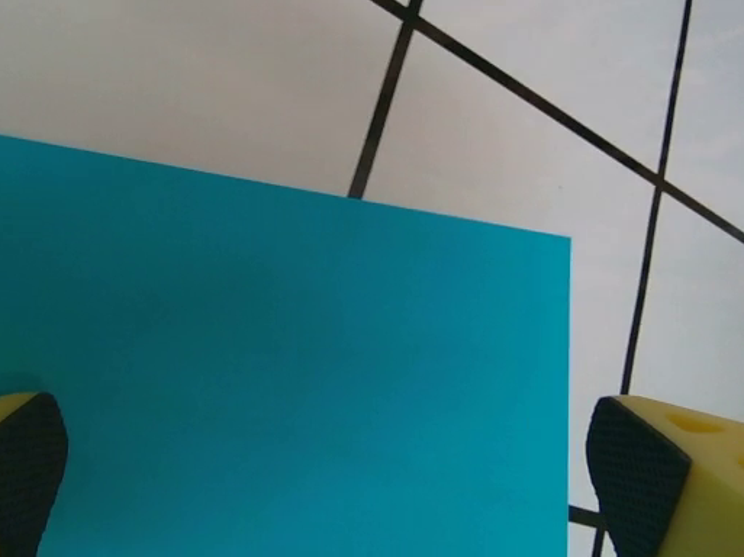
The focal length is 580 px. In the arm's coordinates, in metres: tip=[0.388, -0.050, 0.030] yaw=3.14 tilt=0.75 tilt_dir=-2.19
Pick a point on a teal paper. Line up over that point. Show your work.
Teal paper: pixel (289, 372)
Going straight down, the gripper lands at: (270, 397)
Offset right in the picture ≈ 0.004 m
Offset up in the picture ≈ 0.005 m
Picture right, in the arm's axes = (cos(yaw), sin(yaw)) = (cos(3.14), sin(3.14)) = (-1.000, 0.002)
Picture up, in the arm's axes = (-sin(yaw), cos(yaw)) = (-0.002, -1.000)
Move = offset right × picture right + offset up × picture up = 0.004 × (-1.000, 0.002) + 0.005 × (-0.002, -1.000) = (-0.004, -0.005) m
New position = tip + move = (0.388, -0.050) + (-0.004, -0.005) = (0.384, -0.055) m
Distance to move = √((-0.004)² + (-0.005)²) = 0.006 m
Lined up before the move (within 0.02 m)? 0.006 < 0.02, so yes
